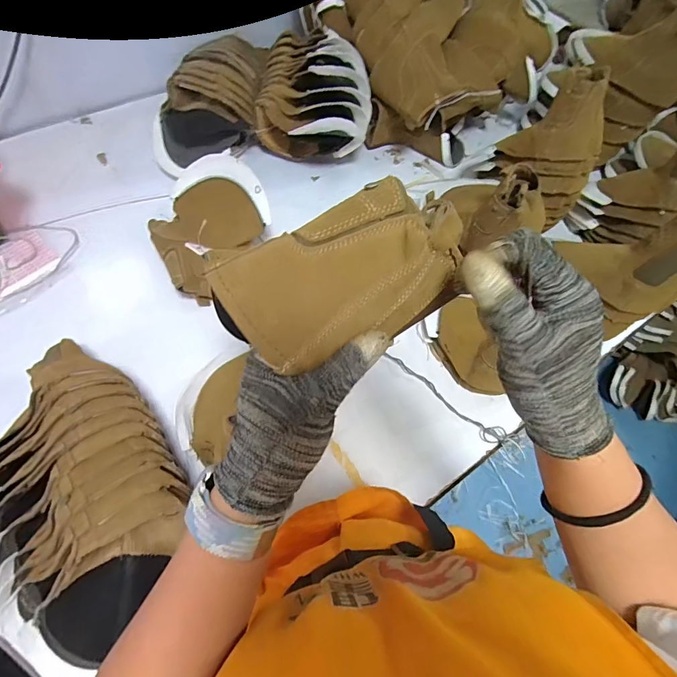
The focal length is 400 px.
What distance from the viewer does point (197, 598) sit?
25.7 centimetres

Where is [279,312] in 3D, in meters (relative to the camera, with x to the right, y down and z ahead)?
(-0.033, -0.015, 0.226)

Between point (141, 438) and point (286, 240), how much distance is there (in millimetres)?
418

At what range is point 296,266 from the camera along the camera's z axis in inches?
8.94

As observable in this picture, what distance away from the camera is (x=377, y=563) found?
0.328 meters

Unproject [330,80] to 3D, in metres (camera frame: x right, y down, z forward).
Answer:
(-0.017, -0.586, 0.910)

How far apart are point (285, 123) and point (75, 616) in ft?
3.152

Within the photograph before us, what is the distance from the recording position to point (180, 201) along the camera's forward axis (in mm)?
780

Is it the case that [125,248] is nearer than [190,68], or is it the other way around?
[125,248]

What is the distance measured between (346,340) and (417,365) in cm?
52.3

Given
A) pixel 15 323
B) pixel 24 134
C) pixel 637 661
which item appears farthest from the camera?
pixel 24 134

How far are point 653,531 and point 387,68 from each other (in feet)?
3.224

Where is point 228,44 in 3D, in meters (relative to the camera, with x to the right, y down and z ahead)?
(-0.281, -0.748, 1.022)

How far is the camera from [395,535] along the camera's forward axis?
41.1cm

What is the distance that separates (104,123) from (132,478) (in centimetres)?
101.0

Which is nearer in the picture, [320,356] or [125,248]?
[320,356]

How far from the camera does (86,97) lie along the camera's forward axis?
108.5 centimetres

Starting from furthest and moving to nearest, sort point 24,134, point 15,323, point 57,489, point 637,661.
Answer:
point 24,134 → point 15,323 → point 57,489 → point 637,661

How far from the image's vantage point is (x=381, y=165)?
1.042 meters

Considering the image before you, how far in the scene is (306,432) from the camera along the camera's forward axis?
8.97 inches

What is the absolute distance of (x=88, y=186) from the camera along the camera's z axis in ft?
3.125

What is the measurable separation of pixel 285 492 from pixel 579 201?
985mm

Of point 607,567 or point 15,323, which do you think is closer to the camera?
point 607,567
